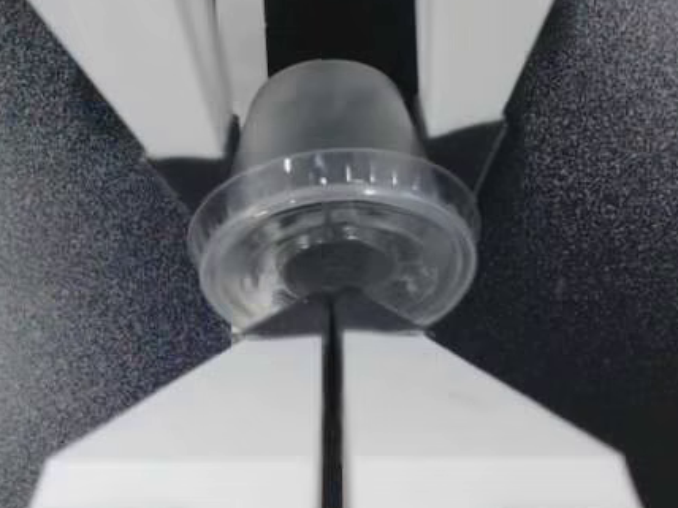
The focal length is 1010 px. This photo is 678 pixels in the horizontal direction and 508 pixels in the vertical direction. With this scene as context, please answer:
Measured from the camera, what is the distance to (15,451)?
6.94 inches

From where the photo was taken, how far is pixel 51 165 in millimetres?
187

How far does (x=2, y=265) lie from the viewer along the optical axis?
0.183m

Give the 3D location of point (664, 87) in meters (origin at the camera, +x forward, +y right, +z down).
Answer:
(0.187, 0.059, -0.030)

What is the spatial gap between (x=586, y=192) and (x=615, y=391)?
36 mm

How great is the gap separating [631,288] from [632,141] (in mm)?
27

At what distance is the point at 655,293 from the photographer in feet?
0.590

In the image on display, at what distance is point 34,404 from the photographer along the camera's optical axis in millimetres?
178

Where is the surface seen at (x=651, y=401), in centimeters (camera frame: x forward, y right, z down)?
(17.6, 5.4, 2.6)

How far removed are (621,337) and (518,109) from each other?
0.045 m

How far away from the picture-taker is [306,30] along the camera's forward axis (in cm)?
19.1

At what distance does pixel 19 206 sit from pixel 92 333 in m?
0.028

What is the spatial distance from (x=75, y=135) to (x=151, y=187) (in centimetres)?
1.8

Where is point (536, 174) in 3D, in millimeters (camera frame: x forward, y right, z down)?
(185, 36, -14)

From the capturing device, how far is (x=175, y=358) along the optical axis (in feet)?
0.587

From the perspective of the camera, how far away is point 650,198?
183 mm

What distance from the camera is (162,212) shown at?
0.185 meters
